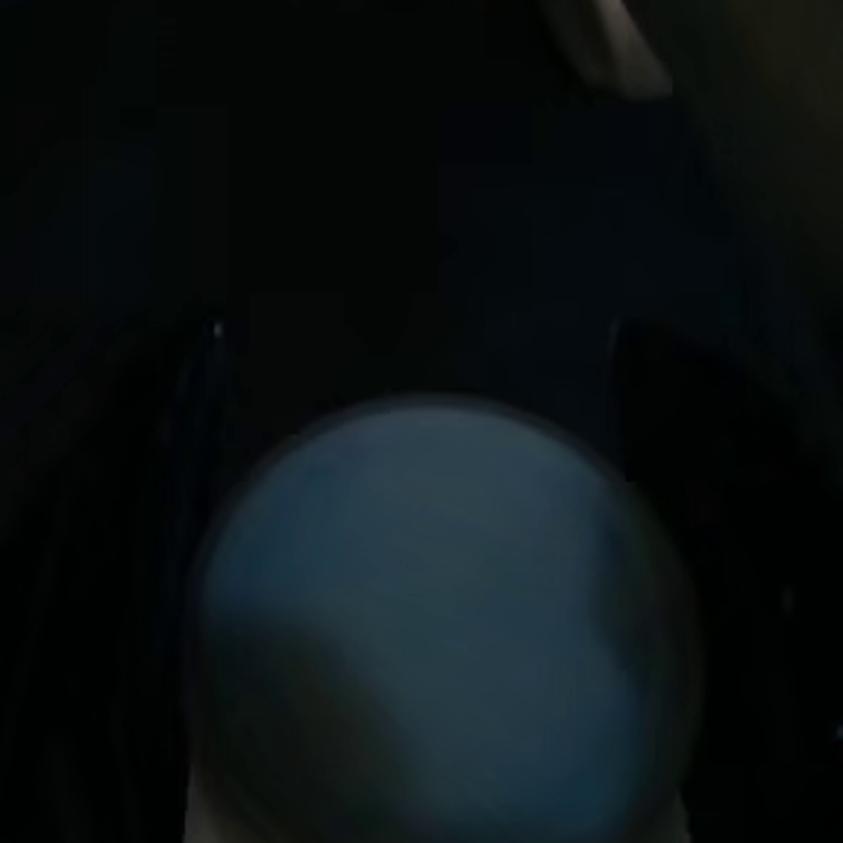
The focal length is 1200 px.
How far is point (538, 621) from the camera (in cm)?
8.4
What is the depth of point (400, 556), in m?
0.087
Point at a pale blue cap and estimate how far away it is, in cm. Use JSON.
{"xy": [442, 644], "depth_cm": 8.4}
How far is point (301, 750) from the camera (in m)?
0.081
